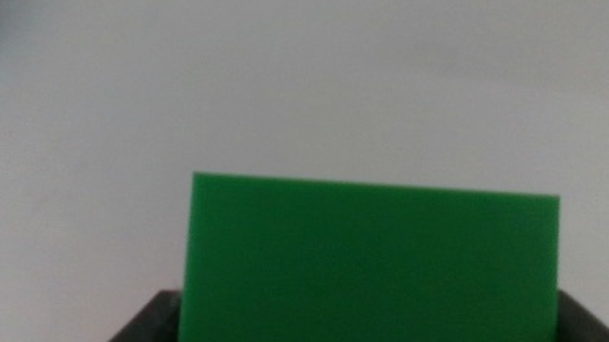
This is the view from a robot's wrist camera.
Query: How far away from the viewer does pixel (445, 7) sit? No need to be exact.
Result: In this image, the depth of pixel (445, 7) is roughly 28 centimetres.
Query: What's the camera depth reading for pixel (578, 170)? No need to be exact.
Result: The z-distance from the camera to pixel (578, 170) is 27 centimetres.
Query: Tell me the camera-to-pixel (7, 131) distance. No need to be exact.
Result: Pixel (7, 131) is at a depth of 27 centimetres.
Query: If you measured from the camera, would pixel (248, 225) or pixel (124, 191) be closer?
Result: Depth-wise, of pixel (248, 225) and pixel (124, 191), the nearer is pixel (248, 225).
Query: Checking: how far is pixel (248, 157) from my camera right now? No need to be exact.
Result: Looking through the camera, pixel (248, 157) is about 27 centimetres away.
